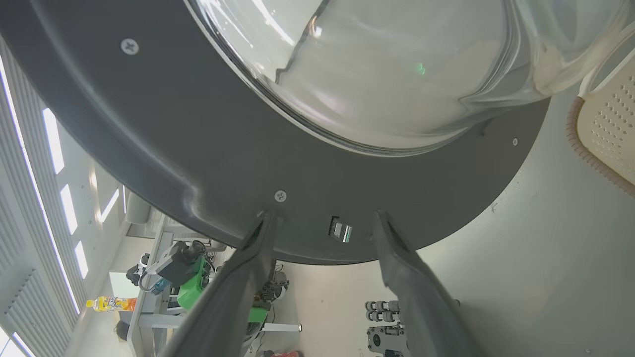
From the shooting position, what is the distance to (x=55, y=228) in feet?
8.970

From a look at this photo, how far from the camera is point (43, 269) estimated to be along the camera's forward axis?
8.477ft

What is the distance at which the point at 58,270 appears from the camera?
2.803 meters

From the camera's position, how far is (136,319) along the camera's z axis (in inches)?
41.00
